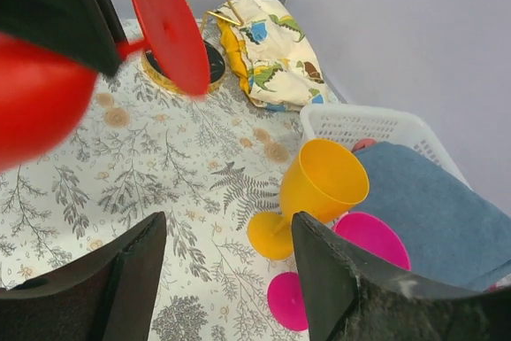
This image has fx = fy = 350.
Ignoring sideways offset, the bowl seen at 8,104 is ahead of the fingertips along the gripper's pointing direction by 6 cm.
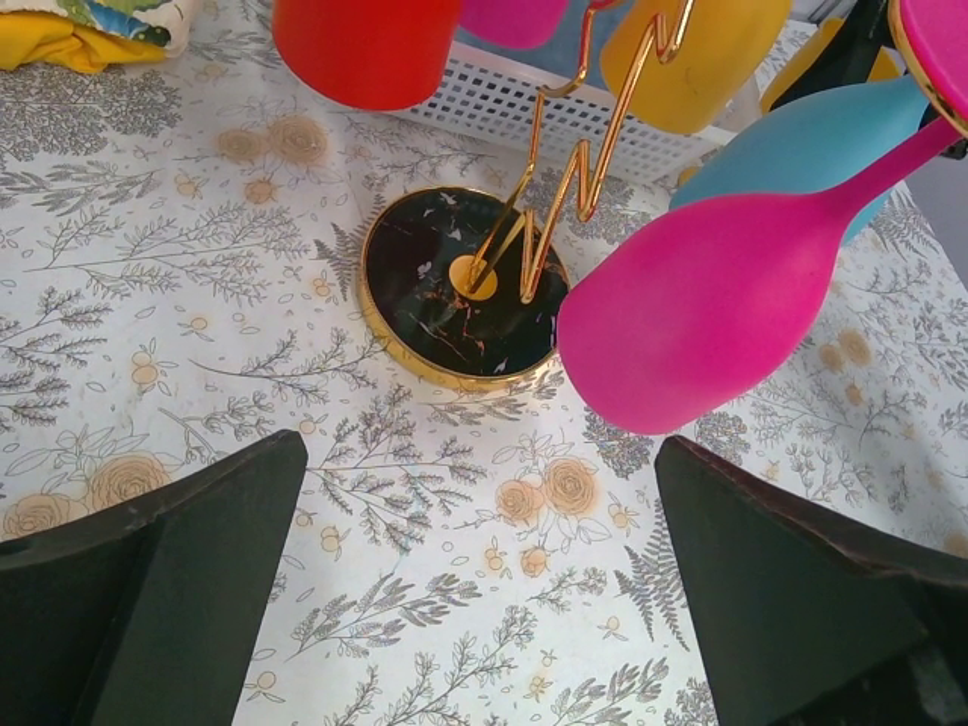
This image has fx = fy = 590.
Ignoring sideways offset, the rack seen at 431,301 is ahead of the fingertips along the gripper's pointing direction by 20 cm.
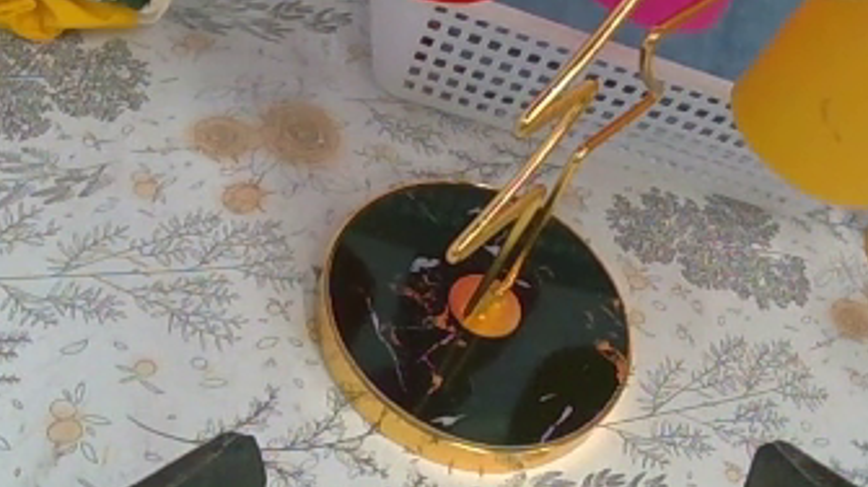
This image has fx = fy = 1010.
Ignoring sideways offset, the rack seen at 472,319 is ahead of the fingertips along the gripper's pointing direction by 22 cm.
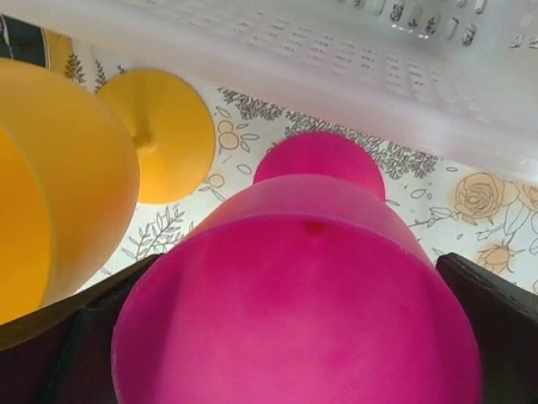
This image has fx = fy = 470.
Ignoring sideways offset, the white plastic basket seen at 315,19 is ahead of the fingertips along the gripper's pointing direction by 14 cm.
